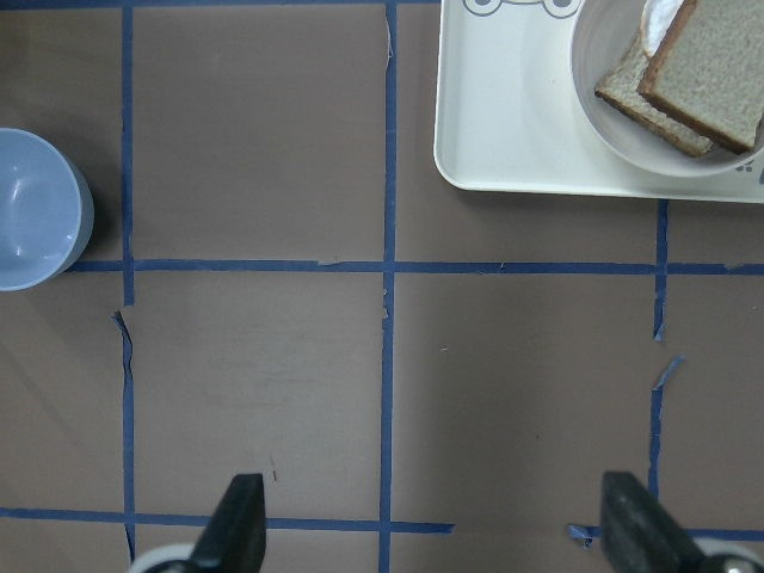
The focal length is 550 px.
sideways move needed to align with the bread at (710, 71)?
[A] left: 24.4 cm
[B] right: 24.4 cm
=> [B] right: 24.4 cm
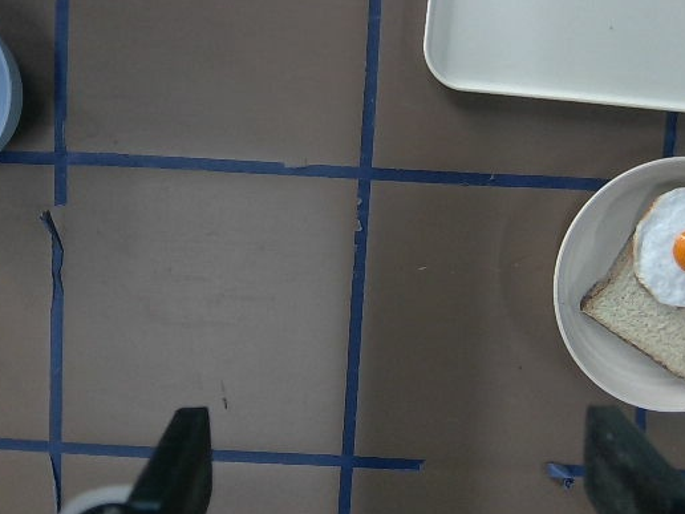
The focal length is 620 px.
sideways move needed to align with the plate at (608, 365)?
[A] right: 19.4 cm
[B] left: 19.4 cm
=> [A] right: 19.4 cm
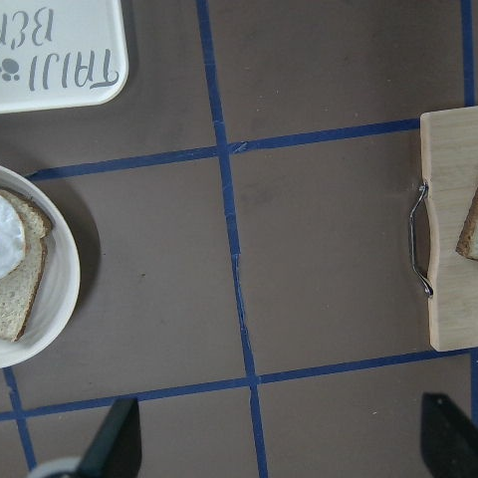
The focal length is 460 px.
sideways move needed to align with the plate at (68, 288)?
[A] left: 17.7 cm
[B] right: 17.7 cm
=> [A] left: 17.7 cm
